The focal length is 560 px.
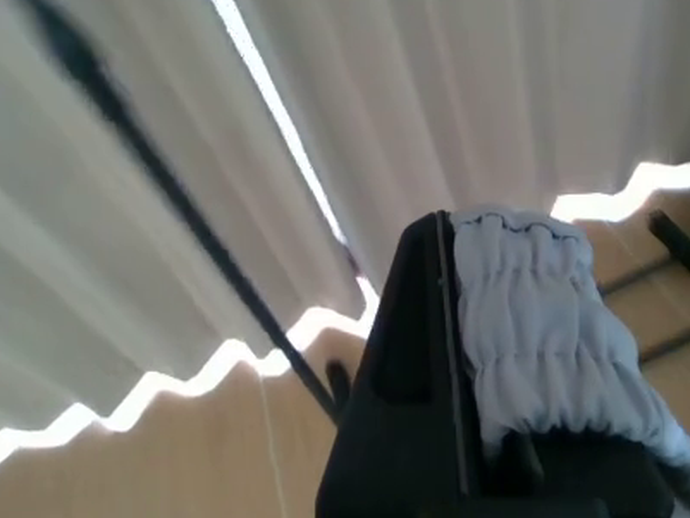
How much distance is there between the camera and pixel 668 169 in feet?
4.035

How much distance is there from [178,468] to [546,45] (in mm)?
1110

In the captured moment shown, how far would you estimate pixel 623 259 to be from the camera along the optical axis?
116.0cm

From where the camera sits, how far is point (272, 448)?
47.18 inches

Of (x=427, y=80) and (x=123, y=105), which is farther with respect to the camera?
(x=427, y=80)

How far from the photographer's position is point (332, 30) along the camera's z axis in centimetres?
86.7

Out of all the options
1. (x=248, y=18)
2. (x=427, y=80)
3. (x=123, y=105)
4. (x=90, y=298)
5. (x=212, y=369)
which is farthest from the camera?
(x=212, y=369)

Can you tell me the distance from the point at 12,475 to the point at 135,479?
319 millimetres

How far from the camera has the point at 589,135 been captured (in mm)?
1115

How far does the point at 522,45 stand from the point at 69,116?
27.57 inches

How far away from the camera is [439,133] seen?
1.028 meters

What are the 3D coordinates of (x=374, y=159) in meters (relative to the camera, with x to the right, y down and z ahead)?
(0.056, -0.184, 1.049)

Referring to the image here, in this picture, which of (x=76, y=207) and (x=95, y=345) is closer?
(x=76, y=207)

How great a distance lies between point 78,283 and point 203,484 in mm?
472

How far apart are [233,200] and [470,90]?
0.471 meters

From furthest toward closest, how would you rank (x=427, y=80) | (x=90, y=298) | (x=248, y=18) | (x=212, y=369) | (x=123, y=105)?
(x=212, y=369), (x=90, y=298), (x=427, y=80), (x=248, y=18), (x=123, y=105)

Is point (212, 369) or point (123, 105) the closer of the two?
point (123, 105)

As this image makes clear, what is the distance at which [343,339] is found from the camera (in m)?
1.297

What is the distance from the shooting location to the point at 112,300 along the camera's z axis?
1139 mm

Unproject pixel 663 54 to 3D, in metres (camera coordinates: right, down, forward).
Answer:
(0.607, -0.393, 1.017)

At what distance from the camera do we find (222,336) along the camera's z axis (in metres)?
1.320

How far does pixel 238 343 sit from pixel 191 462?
0.262 metres

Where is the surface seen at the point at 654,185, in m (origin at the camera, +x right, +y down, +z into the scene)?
(0.713, -0.172, 1.233)
